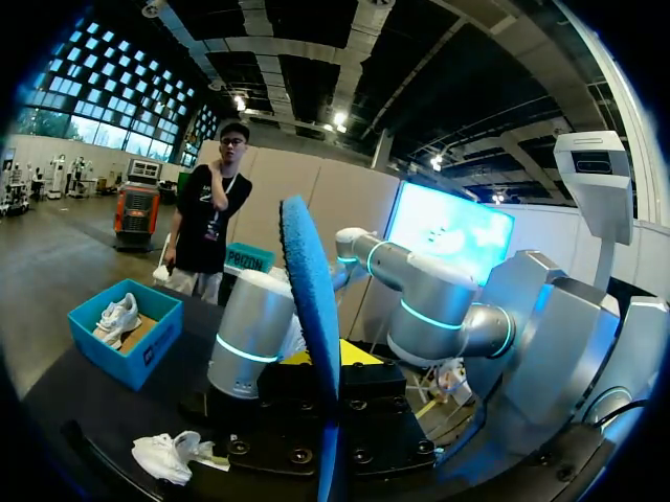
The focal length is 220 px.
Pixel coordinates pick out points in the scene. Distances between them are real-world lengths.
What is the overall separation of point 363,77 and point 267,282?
5.284m

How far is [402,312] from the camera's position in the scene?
1.158 feet

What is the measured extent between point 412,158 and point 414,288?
7473mm

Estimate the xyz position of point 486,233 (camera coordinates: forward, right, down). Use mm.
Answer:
(1519, 1273, -187)

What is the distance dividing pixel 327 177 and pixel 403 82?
349.4cm

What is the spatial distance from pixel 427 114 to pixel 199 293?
5.463m

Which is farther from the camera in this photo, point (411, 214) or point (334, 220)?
point (334, 220)

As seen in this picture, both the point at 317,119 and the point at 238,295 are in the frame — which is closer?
the point at 238,295

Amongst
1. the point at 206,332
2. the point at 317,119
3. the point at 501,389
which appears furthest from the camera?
the point at 317,119

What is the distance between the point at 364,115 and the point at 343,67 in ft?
6.943

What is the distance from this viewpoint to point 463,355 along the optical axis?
0.355 metres

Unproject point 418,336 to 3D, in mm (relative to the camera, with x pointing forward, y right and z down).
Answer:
(322, 137, 129)

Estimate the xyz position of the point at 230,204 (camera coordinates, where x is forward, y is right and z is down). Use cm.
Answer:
(125.8, -64.2, -32.5)

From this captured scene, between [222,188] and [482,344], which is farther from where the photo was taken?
[222,188]

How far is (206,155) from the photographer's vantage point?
2144 millimetres

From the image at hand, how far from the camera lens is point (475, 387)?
0.414 meters

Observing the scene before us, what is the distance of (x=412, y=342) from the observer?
32.6 centimetres

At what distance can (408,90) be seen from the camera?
139.18 inches

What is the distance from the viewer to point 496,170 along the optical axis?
468.1 centimetres

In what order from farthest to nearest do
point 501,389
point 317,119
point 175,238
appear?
point 317,119 → point 175,238 → point 501,389

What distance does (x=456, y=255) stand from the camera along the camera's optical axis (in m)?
1.660

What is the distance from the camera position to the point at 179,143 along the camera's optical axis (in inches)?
199.58

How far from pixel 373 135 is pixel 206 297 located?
675.8 centimetres
